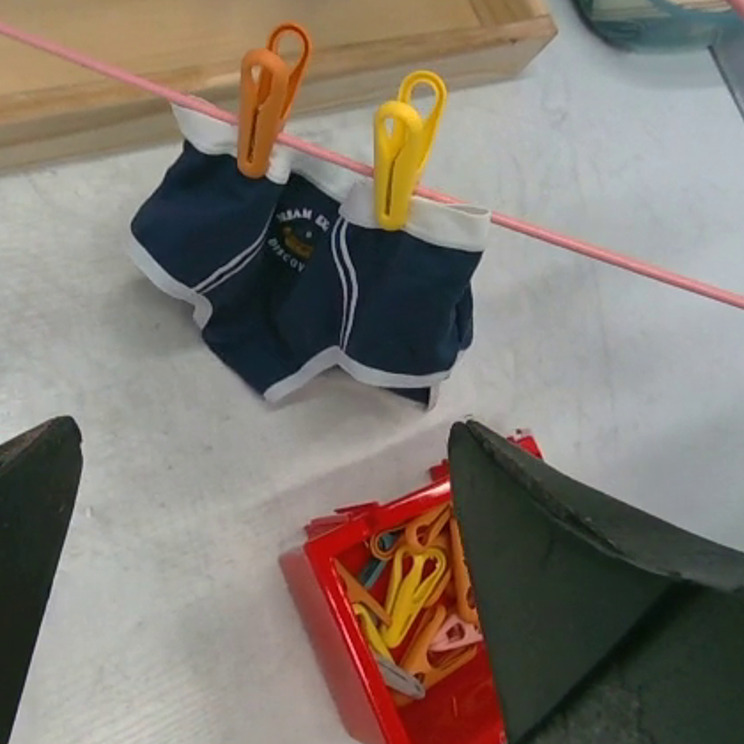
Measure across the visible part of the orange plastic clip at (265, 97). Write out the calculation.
Actual span ≈ 2.0 cm
Endpoints: (239, 88), (290, 107)
Span in pixels = sqrt((290 - 239)^2 + (107 - 88)^2) = 54 px
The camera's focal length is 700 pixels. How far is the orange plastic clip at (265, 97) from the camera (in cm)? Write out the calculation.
Distance from the camera = focal length * actual span / span in pixels = 700 * 2.0 / 54 = 25.9 cm
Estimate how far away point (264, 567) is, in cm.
37.9
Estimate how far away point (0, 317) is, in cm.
36.6
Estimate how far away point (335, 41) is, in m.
0.493
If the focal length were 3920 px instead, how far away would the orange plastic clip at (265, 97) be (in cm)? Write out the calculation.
Distance from the camera = focal length * actual span / span in pixels = 3920 * 2.0 / 54 = 145.2 cm
